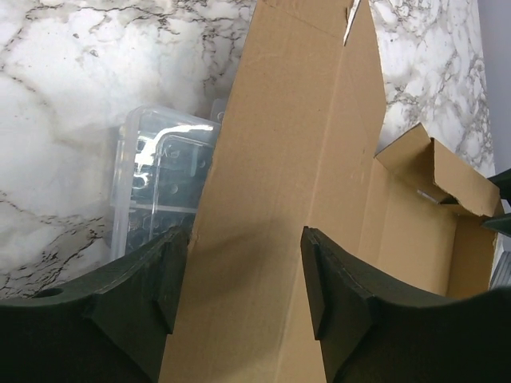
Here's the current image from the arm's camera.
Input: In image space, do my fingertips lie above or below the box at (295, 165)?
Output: below
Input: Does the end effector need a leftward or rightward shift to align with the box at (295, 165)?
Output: right
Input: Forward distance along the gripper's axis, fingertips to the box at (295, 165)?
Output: around 4.2 cm
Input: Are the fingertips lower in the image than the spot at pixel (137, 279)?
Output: no
